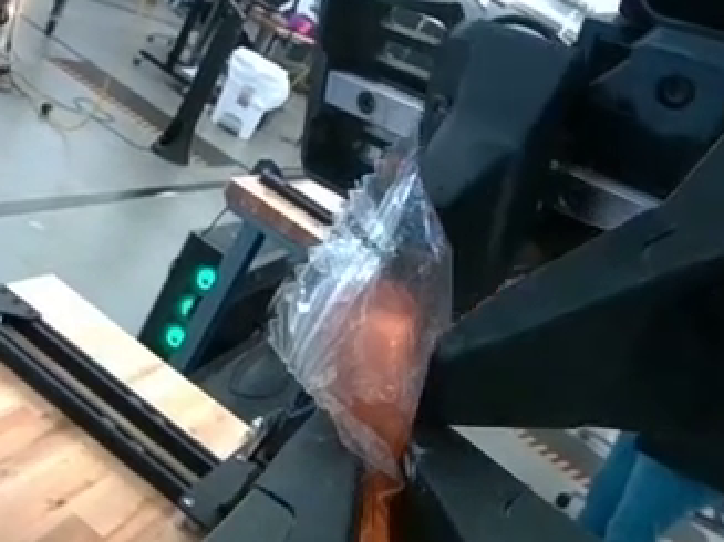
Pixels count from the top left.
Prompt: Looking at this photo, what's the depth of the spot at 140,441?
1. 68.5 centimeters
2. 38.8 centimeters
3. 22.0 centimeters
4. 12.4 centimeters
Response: 1

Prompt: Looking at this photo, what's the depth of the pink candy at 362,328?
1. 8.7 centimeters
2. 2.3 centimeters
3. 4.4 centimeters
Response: 1

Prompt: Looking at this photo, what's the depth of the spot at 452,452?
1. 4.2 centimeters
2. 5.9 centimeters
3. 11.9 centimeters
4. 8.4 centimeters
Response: 4

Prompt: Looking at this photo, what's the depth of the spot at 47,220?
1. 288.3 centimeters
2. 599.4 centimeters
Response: 1

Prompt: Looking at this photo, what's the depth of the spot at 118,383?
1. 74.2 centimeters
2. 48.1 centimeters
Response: 1

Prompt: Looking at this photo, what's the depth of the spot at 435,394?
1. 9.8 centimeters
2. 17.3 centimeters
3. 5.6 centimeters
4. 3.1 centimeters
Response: 1

